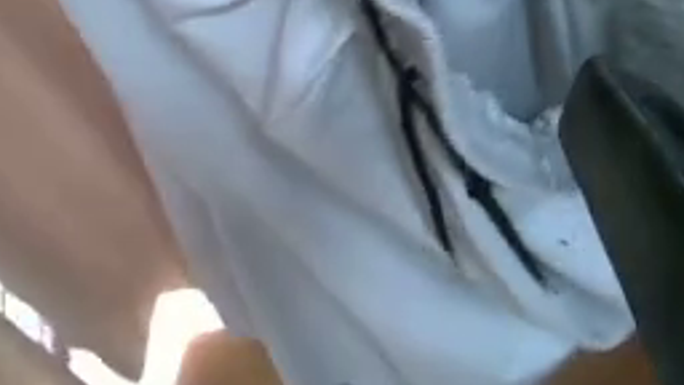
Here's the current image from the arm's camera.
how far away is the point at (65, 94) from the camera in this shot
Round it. About 36 in.
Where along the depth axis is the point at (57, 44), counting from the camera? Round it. About 35 in.
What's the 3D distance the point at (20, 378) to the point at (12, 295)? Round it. About 6 in.
